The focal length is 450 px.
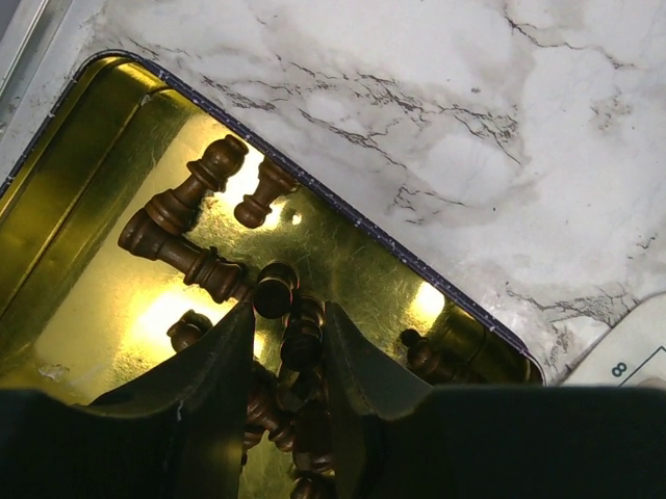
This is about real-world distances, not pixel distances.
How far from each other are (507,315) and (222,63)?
0.16 metres

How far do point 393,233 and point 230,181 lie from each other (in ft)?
0.23

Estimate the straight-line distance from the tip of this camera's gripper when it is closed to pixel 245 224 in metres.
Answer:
0.04

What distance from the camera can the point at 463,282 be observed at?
0.19 metres

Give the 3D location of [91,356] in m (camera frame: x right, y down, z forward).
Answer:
(-0.104, 0.046, 0.186)

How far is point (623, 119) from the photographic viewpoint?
18.4 cm

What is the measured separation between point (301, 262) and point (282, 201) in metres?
0.03

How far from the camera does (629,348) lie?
0.642 feet

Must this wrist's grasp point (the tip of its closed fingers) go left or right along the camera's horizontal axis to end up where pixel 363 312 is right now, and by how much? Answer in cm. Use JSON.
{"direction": "right", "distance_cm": 2.7}

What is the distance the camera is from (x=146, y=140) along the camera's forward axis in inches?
6.87

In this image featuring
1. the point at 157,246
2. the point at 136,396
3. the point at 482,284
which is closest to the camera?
the point at 136,396

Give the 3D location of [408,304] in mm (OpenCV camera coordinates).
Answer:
(31, 23, 188)

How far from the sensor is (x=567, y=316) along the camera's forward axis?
19.4 cm

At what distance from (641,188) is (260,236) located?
156 mm

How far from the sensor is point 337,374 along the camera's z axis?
0.296 feet

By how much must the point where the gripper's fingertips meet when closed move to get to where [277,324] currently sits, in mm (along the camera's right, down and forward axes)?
(-8, 11, 38)

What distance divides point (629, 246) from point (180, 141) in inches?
7.41

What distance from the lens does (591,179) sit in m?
0.19

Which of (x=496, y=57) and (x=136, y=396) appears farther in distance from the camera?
(x=496, y=57)

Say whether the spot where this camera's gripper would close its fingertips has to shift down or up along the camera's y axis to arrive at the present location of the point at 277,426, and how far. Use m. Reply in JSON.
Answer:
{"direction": "down", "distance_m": 0.051}

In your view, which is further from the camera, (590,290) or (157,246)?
(590,290)

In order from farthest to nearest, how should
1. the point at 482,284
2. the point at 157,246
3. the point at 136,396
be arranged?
1. the point at 482,284
2. the point at 157,246
3. the point at 136,396

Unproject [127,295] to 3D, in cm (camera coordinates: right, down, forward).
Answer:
(-8.6, 1.9, 18.4)

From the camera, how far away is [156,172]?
0.582 feet

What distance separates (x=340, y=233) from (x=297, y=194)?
0.077 ft

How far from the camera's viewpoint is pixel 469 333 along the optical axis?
18.8 cm
